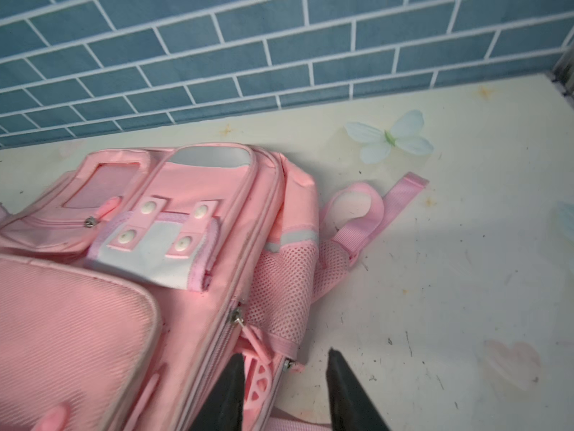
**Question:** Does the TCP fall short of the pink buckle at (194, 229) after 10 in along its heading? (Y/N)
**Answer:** N

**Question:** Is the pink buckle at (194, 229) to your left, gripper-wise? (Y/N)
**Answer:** Y

